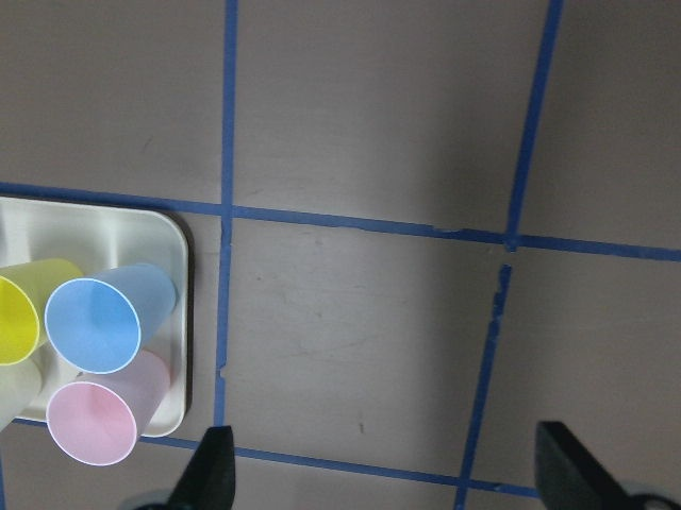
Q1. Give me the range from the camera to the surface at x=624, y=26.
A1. about 0.356 meters

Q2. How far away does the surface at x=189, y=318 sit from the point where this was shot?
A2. about 0.457 meters

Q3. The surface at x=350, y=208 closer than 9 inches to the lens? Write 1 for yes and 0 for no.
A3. 0

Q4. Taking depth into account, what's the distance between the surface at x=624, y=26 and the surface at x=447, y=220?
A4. about 0.188 meters

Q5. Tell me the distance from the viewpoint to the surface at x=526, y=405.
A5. about 0.444 meters

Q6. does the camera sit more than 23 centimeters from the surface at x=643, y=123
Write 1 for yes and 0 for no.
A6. 1

